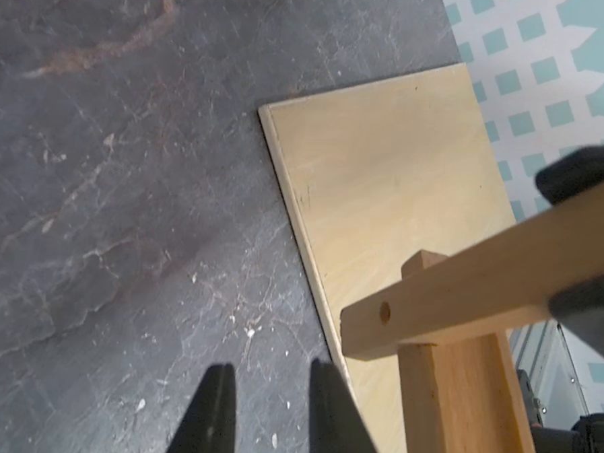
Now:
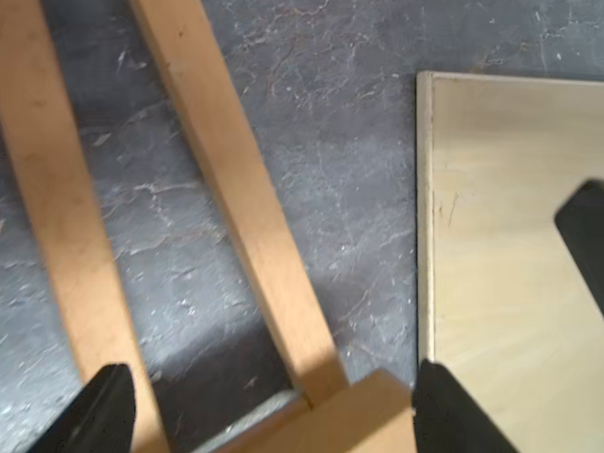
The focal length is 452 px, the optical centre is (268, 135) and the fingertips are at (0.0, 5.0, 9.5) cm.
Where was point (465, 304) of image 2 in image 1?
[336, 261]
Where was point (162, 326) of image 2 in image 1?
[135, 361]
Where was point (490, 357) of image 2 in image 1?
[364, 291]
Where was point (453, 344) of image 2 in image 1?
[337, 293]
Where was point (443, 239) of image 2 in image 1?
[309, 220]
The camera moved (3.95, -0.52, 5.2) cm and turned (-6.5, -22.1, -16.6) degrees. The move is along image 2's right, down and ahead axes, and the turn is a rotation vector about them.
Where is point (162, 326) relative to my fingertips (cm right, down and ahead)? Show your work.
In image 1: (135, 361)
Lens distortion: small
With the camera's turn undone = (135, 361) rotated by (6.5, 22.1, 16.6) degrees = (267, 271)
Disparity in x = 267 − 162 = 105 px
Pixels from centre = 267 − 268 = -1 px
Depth = (focal length × move right − pixels from centre × move ahead) / disparity = (452 × 3.95 − (-1) × 5.2) / 105 = (1785.4 − (-5.2)) / 105 = 1790.6 / 105 = 17.1 cm
Right of the camera ≈ -4.0 cm
Down from the camera ≈ 6.8 cm
Offset = (right, down, depth) − fingertips = (-4.0, 6.8, 17.1) − (0.0, 5.0, 9.5) = (-4.0, 1.8, 7.6) cm
Between the fingers? no
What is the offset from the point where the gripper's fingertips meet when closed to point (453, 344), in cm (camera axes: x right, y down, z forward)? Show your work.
In image 1: (337, 293)
Lens distortion: small
With the camera's turn undone = (337, 293) rotated by (6.5, 22.1, 16.6) degrees = (479, 294)
Disparity in y = 294 − 344 = -50 px
Pixels from centre = 294 − 135 = 159 px
Depth = (focal length × move down − pixels from centre × move ahead) / disparity = (452 × (-0.52) − 159 × 5.2) / (-50) = (-235.04 − 826.8) / (-50) = -1061.84 / (-50) = 21.2 cm
Right of the camera ≈ 8.7 cm
Down from the camera ≈ 9.2 cm
Offset = (right, down, depth) − fingertips = (8.7, 9.2, 21.2) − (0.0, 5.0, 9.5) = (8.7, 4.2, 11.7) cm
Between the fingers? no
